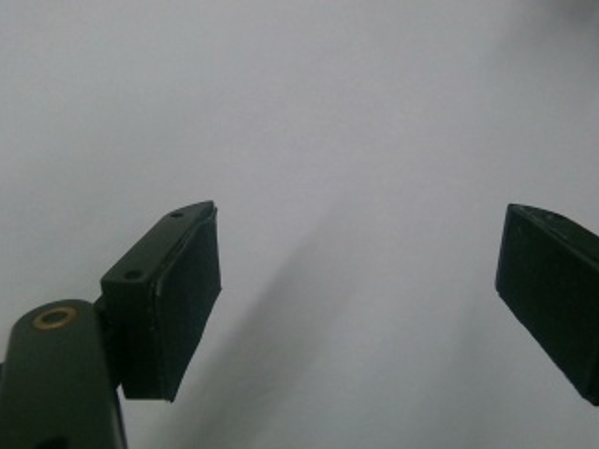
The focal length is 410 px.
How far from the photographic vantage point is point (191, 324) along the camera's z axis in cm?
8.3

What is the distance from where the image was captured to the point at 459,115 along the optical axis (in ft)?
0.663

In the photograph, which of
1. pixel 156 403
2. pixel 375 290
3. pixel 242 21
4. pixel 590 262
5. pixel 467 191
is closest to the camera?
pixel 590 262

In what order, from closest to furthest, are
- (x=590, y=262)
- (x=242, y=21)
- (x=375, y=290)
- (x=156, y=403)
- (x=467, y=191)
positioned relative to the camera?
1. (x=590, y=262)
2. (x=156, y=403)
3. (x=375, y=290)
4. (x=467, y=191)
5. (x=242, y=21)

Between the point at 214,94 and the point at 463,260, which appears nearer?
the point at 463,260

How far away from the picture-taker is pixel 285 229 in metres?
0.160

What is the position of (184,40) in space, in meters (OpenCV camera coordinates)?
(-0.056, -0.090, 0.200)

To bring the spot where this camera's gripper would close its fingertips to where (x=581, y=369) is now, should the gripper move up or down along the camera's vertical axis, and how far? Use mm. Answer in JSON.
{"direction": "down", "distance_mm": 21}

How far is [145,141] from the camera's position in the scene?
0.170m

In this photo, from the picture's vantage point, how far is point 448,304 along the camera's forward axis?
0.155 metres

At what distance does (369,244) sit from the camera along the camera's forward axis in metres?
0.162

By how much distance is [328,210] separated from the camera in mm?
167

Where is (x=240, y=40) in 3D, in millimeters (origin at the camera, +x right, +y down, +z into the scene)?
(-29, -93, 204)

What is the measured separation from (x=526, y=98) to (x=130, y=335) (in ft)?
0.750

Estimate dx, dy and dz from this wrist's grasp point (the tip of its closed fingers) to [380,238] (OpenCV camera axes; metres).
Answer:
(0.018, -0.001, 0.052)

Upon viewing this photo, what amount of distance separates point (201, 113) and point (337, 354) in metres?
0.117

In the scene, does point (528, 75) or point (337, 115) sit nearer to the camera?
point (337, 115)

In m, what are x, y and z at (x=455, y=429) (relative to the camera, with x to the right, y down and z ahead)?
(0.053, 0.070, 0.135)

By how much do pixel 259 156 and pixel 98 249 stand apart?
0.072 metres

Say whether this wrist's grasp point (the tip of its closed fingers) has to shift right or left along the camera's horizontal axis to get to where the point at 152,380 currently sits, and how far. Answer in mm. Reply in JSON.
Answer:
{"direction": "left", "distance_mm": 41}

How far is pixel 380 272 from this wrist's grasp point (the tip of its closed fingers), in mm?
50

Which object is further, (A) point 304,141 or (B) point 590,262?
(A) point 304,141

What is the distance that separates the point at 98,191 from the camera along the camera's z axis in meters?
0.157

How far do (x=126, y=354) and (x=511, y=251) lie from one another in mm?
86

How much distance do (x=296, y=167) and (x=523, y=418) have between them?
5.04 inches

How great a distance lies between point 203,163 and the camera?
0.554 ft

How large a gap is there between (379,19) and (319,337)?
0.181 m
